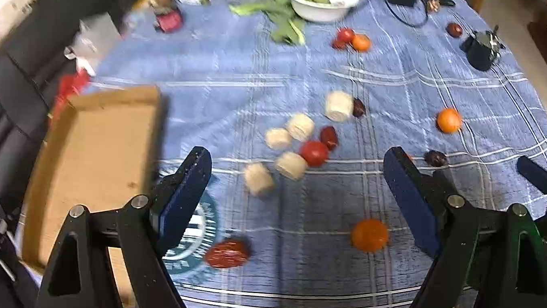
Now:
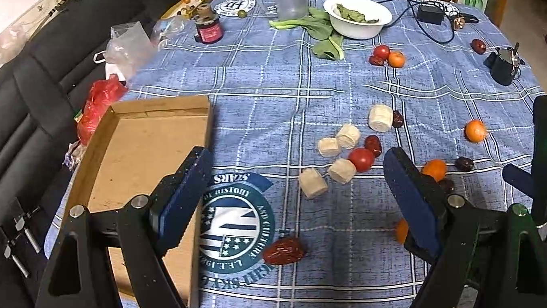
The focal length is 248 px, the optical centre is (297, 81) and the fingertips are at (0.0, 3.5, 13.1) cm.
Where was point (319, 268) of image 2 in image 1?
[264, 274]
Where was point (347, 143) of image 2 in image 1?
[299, 135]
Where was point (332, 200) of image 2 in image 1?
[281, 198]
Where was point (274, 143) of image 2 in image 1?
[222, 135]
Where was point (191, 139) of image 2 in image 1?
[141, 132]
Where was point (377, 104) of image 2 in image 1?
[334, 91]
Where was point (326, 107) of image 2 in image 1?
[279, 96]
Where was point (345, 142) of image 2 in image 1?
[297, 133]
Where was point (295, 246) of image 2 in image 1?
[239, 249]
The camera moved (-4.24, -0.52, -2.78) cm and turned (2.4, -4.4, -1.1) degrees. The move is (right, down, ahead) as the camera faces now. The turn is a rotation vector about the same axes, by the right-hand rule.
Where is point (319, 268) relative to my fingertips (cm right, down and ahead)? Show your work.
In image 1: (264, 274)
Lens distortion: too large to triangulate
Estimated depth ≈ 20.4 cm
Right of the camera ≈ 2.2 cm
Down from the camera ≈ 19.5 cm
Offset = (right, down, depth) - fingertips = (2.2, 19.5, 20.4) - (0.0, 3.5, 13.1) = (2.2, 16.0, 7.3) cm
Would closing now pinch that exact spot? no
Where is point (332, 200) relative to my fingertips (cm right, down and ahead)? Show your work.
In image 1: (281, 198)
Lens distortion: too large to triangulate
Estimated depth ≈ 26.8 cm
Right of the camera ≈ 4.1 cm
Down from the camera ≈ 14.1 cm
Offset = (right, down, depth) - fingertips = (4.1, 14.1, 26.8) - (0.0, 3.5, 13.1) = (4.1, 10.6, 13.7) cm
Would closing now pinch that exact spot? no
